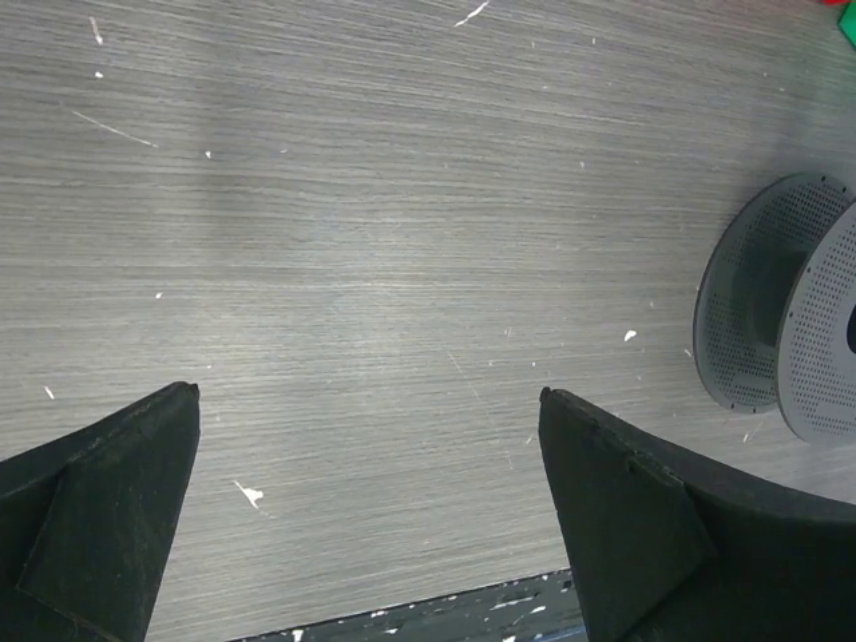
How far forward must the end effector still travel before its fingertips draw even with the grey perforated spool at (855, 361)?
Approx. 6.4 inches.
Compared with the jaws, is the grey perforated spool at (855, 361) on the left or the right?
The answer is right.
